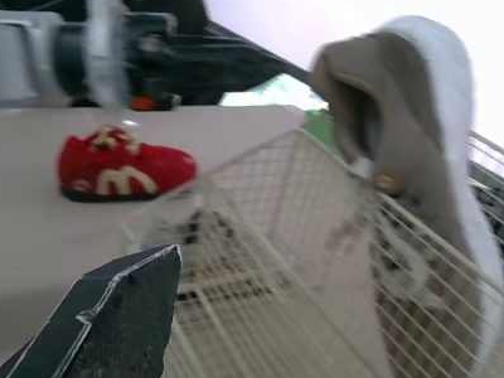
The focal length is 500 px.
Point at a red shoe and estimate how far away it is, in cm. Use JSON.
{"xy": [106, 165], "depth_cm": 51.9}
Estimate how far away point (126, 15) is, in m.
0.320
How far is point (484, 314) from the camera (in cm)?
26.0
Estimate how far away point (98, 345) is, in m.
0.067
